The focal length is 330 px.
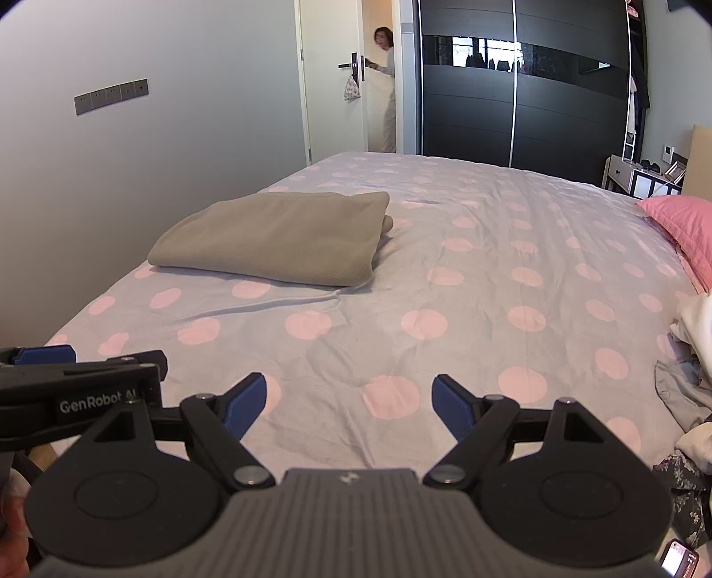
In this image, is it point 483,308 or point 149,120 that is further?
point 149,120

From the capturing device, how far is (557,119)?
180.2 centimetres

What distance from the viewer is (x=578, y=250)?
0.71 meters

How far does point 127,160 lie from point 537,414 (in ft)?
5.93

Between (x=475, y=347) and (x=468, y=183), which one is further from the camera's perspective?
(x=468, y=183)

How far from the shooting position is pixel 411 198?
998 mm

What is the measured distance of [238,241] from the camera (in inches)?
24.88

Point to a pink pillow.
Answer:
[681,226]

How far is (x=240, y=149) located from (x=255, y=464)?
231.9 cm

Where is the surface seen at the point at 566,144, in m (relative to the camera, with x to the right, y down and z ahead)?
(1.568, -1.122, 1.863)

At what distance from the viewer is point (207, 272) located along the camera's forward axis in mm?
647

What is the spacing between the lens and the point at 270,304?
54.4cm

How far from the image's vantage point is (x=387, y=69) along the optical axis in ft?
6.74

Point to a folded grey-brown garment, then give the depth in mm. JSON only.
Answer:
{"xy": [278, 237], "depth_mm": 626}

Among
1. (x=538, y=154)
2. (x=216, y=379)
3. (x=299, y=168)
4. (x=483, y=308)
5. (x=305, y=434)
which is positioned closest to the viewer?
(x=305, y=434)

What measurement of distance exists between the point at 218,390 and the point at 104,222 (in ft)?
4.65

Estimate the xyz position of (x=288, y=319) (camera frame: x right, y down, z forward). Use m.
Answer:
(-0.097, 0.033, 0.508)

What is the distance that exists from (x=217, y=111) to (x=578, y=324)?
2.10 m

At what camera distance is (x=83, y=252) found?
1.18 m

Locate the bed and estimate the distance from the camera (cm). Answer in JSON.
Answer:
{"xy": [489, 248], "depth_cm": 72.1}
